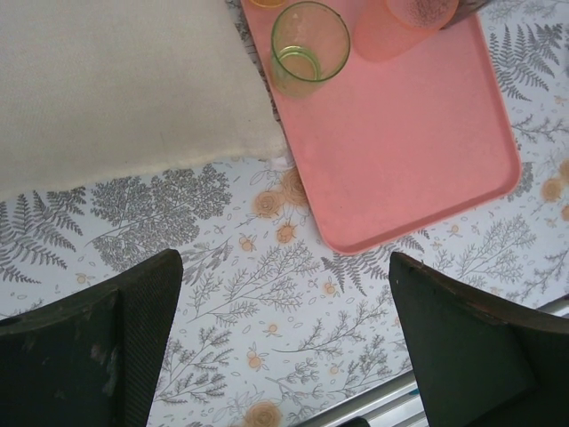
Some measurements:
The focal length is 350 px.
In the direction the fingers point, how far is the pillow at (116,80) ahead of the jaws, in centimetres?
It's 14.4 cm.
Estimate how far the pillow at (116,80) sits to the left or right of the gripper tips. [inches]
Should be 4.7 in left.
